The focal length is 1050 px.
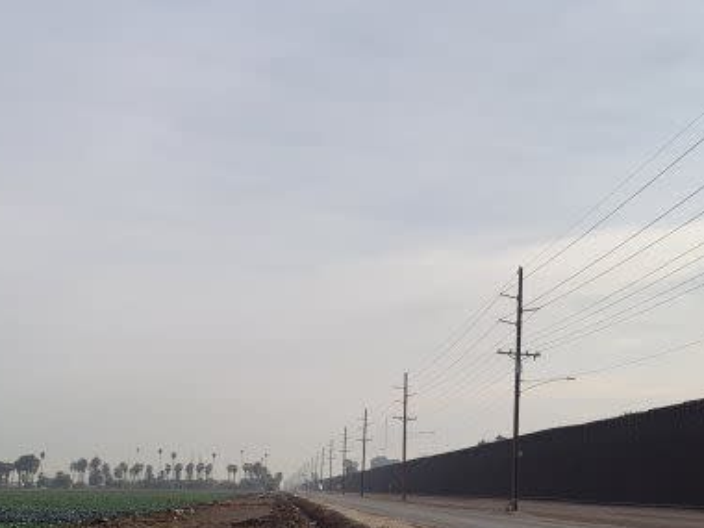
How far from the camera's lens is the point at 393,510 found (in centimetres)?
6728

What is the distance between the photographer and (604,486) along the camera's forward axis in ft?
199

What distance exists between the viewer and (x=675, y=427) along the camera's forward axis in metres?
50.6

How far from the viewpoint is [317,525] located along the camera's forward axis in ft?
154

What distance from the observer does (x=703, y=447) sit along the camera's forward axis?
1840 inches

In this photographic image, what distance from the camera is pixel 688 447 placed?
48.5 m

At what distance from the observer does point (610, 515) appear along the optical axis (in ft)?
152

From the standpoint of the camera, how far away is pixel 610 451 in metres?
60.1

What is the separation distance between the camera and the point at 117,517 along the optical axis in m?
55.1
